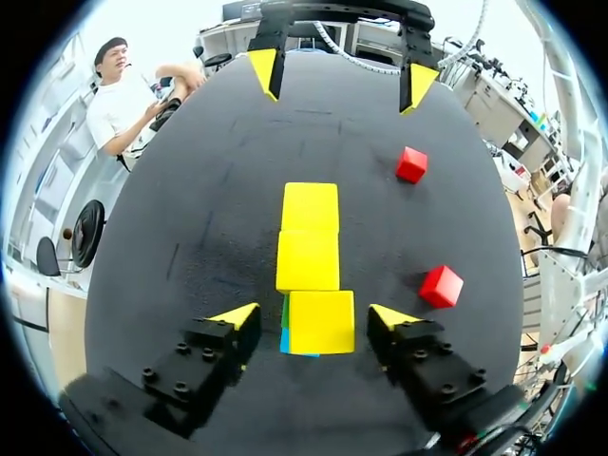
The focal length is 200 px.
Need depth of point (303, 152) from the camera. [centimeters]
About 23.9cm

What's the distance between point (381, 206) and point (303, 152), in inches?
About 4.6in

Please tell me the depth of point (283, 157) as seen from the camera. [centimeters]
About 23.5cm

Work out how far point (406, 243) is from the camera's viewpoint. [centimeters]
About 19.8cm

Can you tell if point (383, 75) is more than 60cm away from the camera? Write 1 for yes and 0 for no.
0

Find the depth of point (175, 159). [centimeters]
About 23.4cm

